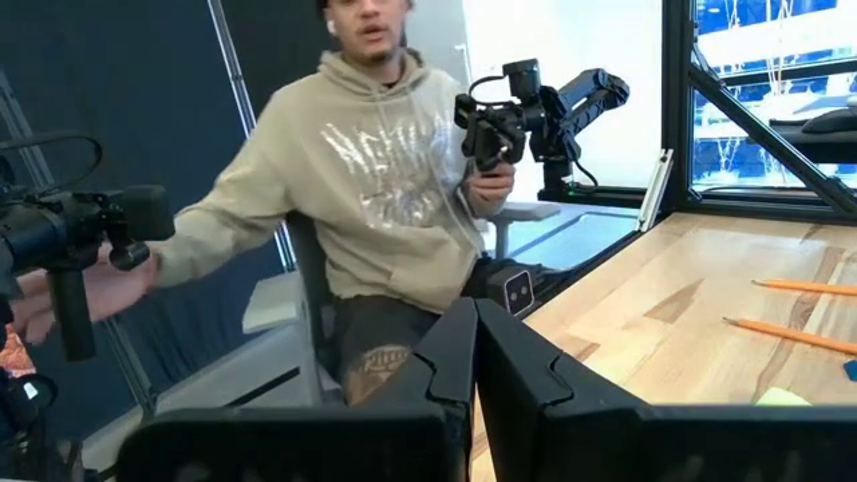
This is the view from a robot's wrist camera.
fingertips to the pencil located at (769,328) along approach axis: 246 millimeters
claw alignment to the pencil located at (769,328): 292 millimeters to the right; 158 millimeters down
